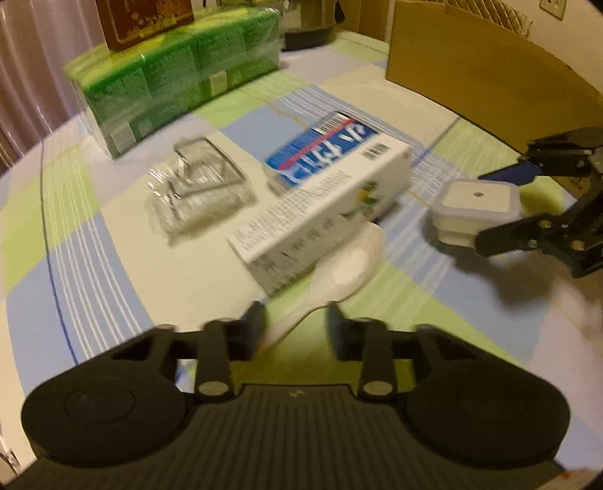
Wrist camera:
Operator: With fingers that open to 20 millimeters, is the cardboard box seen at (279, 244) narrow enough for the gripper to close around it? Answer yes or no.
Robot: no
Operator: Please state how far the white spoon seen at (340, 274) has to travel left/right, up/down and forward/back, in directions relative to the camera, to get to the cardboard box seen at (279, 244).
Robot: left 36 millimeters; up 19 millimeters; back 30 millimeters
